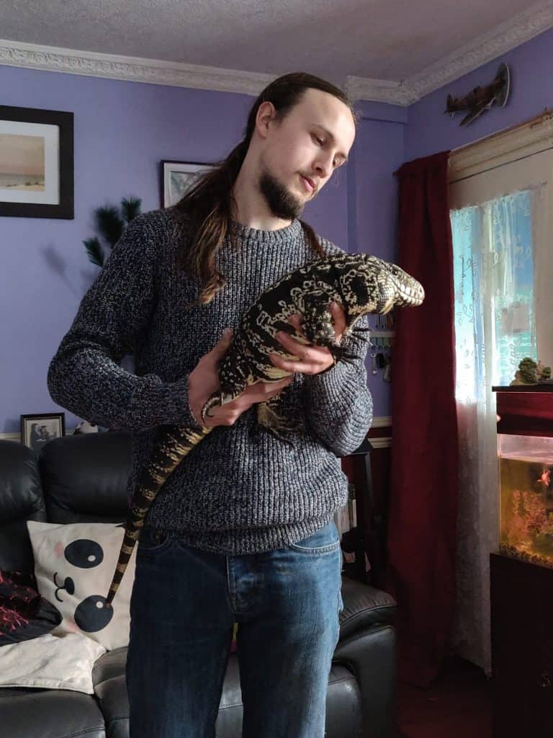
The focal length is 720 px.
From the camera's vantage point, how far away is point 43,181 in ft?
11.1

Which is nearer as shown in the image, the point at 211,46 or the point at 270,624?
the point at 270,624

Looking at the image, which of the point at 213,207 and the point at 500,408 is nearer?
the point at 213,207

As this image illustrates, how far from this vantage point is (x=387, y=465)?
152 inches

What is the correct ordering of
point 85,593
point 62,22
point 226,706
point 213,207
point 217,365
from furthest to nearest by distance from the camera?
1. point 62,22
2. point 85,593
3. point 226,706
4. point 213,207
5. point 217,365

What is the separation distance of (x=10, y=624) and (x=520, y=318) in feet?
7.64

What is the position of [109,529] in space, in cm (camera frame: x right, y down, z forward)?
(-62, 59, 266)

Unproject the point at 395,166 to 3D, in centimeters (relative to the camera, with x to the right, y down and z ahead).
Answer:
(64, -109, 388)

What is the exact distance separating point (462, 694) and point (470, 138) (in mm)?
2533

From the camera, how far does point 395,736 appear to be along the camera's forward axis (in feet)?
9.24

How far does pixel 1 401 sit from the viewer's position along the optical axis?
3305 mm

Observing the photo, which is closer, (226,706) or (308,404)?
(308,404)

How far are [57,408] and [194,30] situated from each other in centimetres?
181

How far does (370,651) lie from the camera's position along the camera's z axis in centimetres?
246

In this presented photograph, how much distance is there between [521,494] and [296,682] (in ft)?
5.74

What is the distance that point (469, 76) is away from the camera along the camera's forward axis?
3391 millimetres

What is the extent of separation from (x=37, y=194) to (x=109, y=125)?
1.63 ft

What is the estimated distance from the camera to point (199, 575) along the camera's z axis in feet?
3.43

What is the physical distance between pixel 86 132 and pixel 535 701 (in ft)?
10.0

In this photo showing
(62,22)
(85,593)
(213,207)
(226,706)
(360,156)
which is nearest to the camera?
(213,207)

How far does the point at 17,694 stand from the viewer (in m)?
2.03

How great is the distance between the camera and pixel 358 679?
2428mm

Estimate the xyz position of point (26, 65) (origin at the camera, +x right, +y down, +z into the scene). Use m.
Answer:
(-1.15, -1.40, 3.33)
